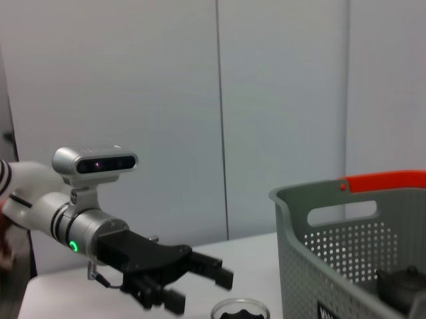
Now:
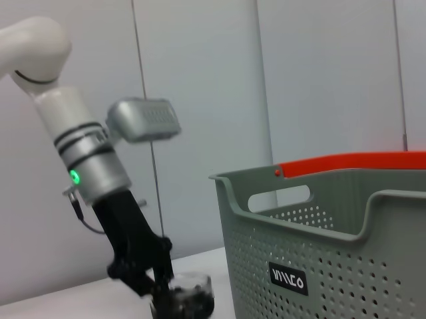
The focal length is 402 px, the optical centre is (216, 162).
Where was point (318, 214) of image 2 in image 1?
[382, 230]
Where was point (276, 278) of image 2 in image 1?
[322, 317]
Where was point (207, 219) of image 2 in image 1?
[270, 202]
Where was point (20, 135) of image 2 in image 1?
[100, 115]
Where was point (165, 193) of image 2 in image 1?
[231, 174]
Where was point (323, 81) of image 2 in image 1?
[410, 80]
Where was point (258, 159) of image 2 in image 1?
[329, 146]
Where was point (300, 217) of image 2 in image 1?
[362, 233]
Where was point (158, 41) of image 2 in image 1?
[234, 20]
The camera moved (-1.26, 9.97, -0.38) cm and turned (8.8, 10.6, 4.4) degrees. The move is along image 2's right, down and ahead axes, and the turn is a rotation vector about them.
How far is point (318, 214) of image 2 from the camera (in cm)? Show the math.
In image 1: (382, 230)
Lens distortion: small
Without the rotation = (382, 230) rotated by (-8.8, -10.6, -4.4) degrees = (311, 280)
Disparity in y = 280 − 214 = 66 px
Pixels from centre = 280 − 162 = 118 px
Depth = (focal length × move down − pixels from centre × move ahead) / disparity = (402 × 9.97 − 118 × (-0.38)) / 66 = (4007.94 − (-44.84)) / 66 = 4052.78 / 66 = 61.4 cm
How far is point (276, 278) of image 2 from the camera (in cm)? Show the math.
In image 1: (322, 317)
Lens distortion: small
Without the rotation = (322, 317) rotated by (-8.8, -10.6, -4.4) degrees = (264, 380)
Disparity in y = 380 − 278 = 102 px
Pixels from centre = 380 − 162 = 218 px
Depth = (focal length × move down − pixels from centre × move ahead) / disparity = (402 × 9.97 − 218 × (-0.38)) / 102 = (4007.94 − (-82.84)) / 102 = 4090.78 / 102 = 40.1 cm
